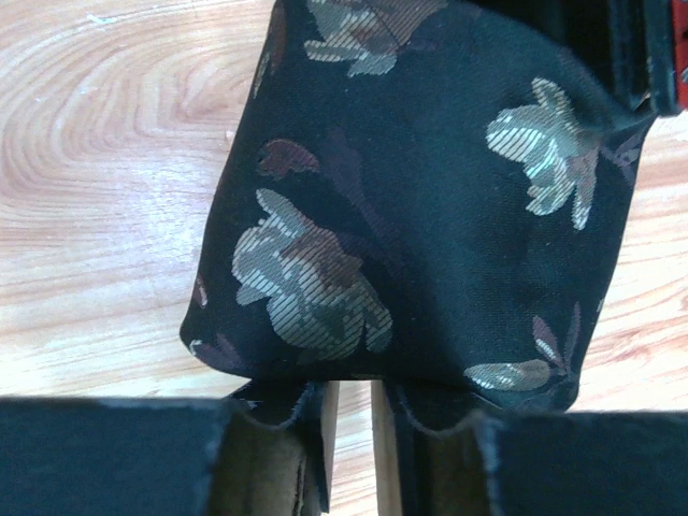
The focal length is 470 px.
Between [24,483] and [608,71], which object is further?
[608,71]

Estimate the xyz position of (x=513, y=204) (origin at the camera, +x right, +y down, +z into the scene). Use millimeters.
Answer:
(29, -9, 79)

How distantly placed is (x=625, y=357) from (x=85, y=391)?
0.19 meters

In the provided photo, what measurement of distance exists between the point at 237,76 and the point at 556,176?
94 mm

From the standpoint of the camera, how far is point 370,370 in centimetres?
8.6

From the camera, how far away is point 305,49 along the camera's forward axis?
77mm

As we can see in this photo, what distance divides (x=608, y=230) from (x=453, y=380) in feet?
0.14

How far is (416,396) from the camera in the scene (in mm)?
81

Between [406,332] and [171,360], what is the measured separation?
3.76 inches

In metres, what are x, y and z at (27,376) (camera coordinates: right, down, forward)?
(-0.096, 0.036, 0.142)

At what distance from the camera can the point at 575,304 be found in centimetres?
8.7

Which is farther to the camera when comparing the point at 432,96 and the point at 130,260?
the point at 130,260

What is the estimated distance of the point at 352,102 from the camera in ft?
0.25

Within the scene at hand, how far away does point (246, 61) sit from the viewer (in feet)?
0.44

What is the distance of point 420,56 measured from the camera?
0.07 meters

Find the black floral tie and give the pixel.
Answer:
(401, 214)

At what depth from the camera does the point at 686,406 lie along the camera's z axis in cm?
18.5
